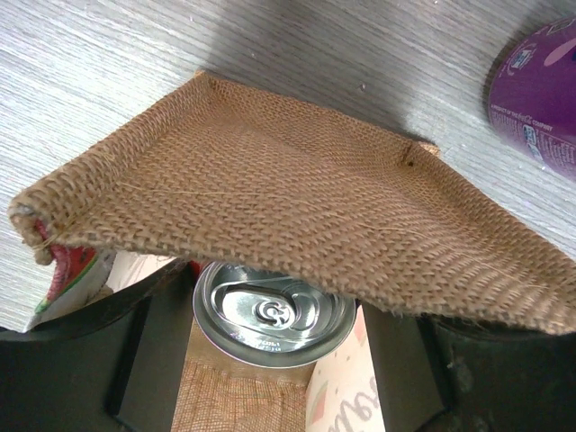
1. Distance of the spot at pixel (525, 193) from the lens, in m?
0.211
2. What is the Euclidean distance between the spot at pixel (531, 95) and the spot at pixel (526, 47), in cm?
3.1
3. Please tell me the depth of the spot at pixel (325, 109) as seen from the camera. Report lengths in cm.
19.1
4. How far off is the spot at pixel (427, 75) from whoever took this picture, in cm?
18.5
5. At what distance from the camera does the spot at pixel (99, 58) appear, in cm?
19.2
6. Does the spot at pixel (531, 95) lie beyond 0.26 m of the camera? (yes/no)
no
